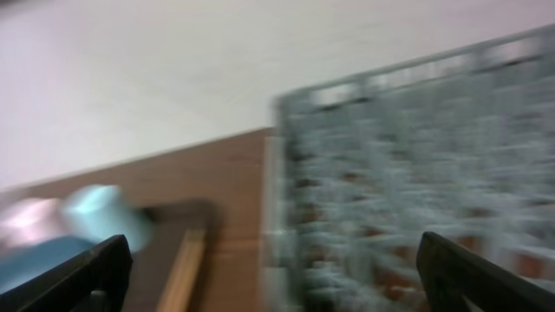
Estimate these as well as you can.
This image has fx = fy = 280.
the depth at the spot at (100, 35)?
0.547 m
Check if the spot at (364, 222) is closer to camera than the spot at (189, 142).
yes
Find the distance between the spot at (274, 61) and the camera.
0.560 m
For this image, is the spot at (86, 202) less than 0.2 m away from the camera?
no
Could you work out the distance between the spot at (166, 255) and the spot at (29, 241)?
0.190 m
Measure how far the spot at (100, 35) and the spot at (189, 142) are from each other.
0.273 m
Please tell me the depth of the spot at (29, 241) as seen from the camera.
0.373 m
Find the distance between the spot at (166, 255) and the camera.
0.360 m
